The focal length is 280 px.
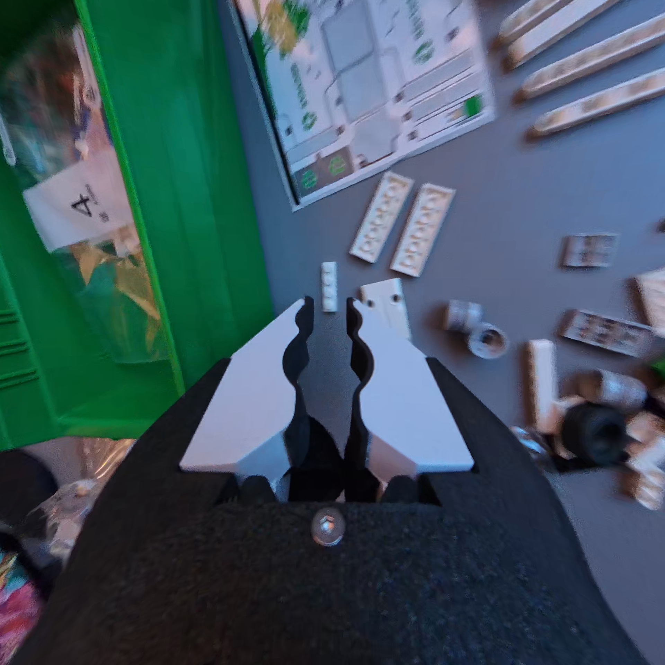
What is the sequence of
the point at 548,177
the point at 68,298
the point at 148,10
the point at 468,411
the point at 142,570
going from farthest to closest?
the point at 68,298 → the point at 548,177 → the point at 148,10 → the point at 468,411 → the point at 142,570

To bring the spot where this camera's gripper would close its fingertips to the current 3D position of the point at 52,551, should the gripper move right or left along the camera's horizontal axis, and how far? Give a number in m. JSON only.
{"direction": "left", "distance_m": 0.190}

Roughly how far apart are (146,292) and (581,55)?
0.28 m

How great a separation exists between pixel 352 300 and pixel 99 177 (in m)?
0.18

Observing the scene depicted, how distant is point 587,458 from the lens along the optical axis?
0.14 m

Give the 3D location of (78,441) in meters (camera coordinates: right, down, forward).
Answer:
(-0.298, 0.128, 0.327)

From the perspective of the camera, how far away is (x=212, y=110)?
151 mm

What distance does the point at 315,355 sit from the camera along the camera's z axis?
20.1cm

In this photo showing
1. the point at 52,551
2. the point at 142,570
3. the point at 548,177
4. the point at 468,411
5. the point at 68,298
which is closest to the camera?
the point at 142,570

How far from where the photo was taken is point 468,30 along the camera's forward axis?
0.14 meters

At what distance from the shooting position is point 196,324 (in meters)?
0.12

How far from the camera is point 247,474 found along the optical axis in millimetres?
64

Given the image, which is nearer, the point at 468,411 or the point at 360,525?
the point at 360,525

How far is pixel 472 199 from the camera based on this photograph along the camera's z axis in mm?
152

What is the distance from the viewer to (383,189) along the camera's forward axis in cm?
16.1

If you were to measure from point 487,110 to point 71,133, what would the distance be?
0.25m

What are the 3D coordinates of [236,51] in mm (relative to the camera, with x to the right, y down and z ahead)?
(-59, -173, 172)

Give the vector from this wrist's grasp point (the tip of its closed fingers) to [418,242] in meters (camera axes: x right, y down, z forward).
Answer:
(0.050, -0.038, 0.009)

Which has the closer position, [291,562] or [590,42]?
[291,562]

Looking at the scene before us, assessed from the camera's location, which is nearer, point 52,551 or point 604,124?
point 604,124

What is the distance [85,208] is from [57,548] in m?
0.23

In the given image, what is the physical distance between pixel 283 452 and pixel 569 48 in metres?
0.21

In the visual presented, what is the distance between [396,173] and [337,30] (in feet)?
0.27

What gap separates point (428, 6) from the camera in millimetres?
139

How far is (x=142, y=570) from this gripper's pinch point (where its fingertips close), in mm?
124

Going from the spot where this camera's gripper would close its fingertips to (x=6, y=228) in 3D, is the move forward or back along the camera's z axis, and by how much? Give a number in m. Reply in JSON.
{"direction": "forward", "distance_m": 0.056}

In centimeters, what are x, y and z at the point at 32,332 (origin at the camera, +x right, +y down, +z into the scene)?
(-23.2, 0.0, 21.6)
